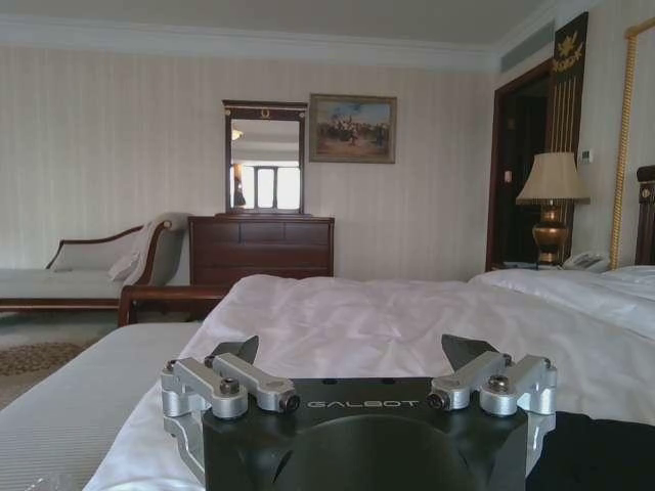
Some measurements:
Tell me which of the clothes near (594, 450) and the surface at (424, 86) sits nearer to the lens. Answer in a sentence.
Between the surface at (424, 86) and the clothes near (594, 450), the nearer to the camera turns out to be the clothes near (594, 450).
What's the camera's distance to the surface at (461, 166)? In m, please. Answer in a sentence.
As far as I can tell, the surface at (461, 166) is 3.9 meters from the camera.
From the camera, how far is the surface at (262, 133)? In m, please. Tell me briefly.
The depth of the surface at (262, 133) is 3.6 meters.
Which one is more distant from the lens: the surface at (46, 354) or the surface at (460, 271)? Answer in a sentence.
Between the surface at (46, 354) and the surface at (460, 271), the object deeper in the scene is the surface at (460, 271).
the depth at the surface at (175, 28)? In m, please. Answer in a sentence.
From where the picture was taken, the surface at (175, 28) is about 3.4 meters away.
camera to the surface at (529, 254) distance pls
In m, please. Answer in a sentence.
From where the picture was taken, the surface at (529, 254) is about 3.8 meters away.
how far the surface at (461, 166) from the clothes near (594, 450)
In m, please. Answer in a sentence.
The straight-line distance between the surface at (461, 166) and the clothes near (594, 450) is 3.7 meters.
